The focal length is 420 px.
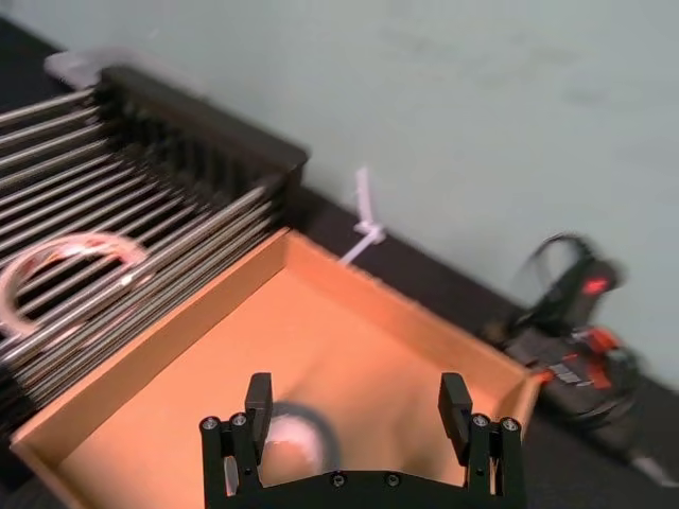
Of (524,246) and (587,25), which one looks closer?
(587,25)

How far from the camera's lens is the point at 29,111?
1.044ft

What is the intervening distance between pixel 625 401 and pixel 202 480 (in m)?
0.253

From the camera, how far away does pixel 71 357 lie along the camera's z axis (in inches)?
8.15

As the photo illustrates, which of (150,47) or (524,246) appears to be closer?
(524,246)

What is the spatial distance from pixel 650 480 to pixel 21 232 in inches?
18.22

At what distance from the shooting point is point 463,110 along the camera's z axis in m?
0.308

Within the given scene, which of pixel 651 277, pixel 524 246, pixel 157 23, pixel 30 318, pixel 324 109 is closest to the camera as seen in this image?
pixel 30 318

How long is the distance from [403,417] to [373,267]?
13.3 cm

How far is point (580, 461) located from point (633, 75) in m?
0.236

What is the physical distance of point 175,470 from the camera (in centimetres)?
22.3

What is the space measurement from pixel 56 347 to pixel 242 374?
107 millimetres

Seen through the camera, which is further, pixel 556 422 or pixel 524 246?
pixel 524 246

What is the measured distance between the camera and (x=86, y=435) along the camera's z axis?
226 millimetres

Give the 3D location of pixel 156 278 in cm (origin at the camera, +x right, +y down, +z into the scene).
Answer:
(-10.5, 1.0, 23.7)

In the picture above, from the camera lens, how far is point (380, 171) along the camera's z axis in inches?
14.92

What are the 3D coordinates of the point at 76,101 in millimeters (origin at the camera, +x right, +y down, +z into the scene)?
(-221, -133, 345)

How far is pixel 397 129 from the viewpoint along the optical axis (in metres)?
0.348

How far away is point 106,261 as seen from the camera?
302mm

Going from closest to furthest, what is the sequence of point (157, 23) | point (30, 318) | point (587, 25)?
point (587, 25), point (30, 318), point (157, 23)

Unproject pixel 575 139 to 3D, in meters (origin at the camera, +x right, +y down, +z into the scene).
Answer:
(0.155, -0.080, 0.274)

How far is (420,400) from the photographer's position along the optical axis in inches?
10.82

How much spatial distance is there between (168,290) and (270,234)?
95 millimetres
